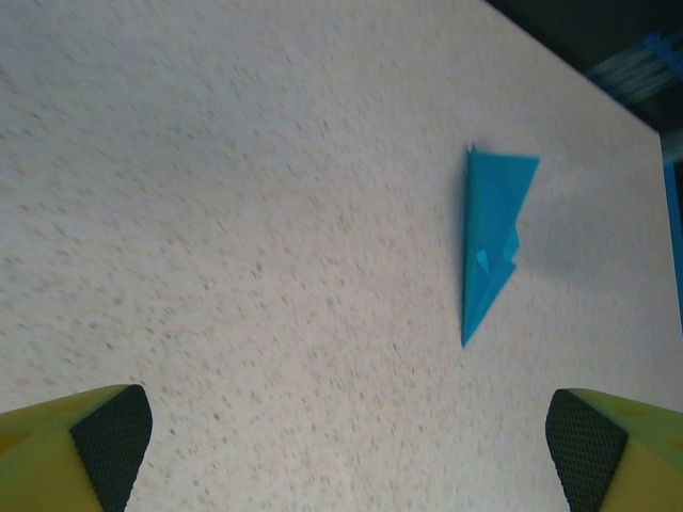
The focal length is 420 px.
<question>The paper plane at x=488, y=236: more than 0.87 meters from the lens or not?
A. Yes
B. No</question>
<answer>B</answer>
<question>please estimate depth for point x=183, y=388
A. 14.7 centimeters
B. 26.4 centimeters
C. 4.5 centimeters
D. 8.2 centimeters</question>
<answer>B</answer>
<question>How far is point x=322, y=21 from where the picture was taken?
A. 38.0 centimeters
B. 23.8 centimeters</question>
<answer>A</answer>
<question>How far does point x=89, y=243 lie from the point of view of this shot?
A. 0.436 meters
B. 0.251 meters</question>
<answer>B</answer>
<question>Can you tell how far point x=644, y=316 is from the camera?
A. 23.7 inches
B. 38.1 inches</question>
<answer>A</answer>
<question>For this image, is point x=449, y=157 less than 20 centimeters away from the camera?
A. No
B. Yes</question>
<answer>A</answer>
